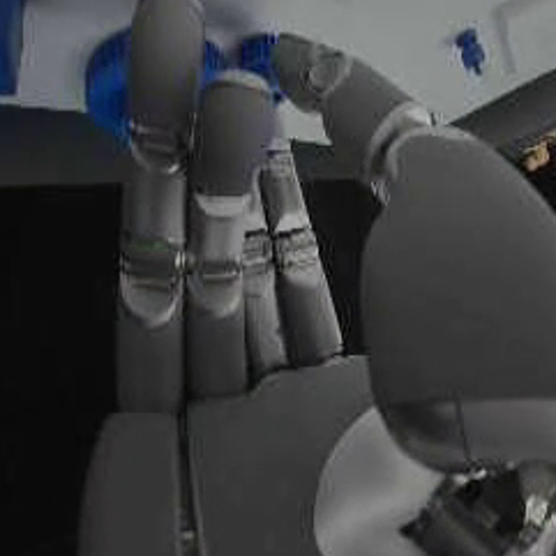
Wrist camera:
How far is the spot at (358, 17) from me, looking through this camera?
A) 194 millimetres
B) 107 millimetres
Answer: B)
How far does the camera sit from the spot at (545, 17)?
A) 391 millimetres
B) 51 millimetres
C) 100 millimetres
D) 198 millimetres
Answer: C)
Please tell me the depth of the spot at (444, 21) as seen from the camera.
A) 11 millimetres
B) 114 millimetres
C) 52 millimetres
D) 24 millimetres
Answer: B)
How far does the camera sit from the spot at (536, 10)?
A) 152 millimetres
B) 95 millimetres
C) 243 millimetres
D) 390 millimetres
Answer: B)
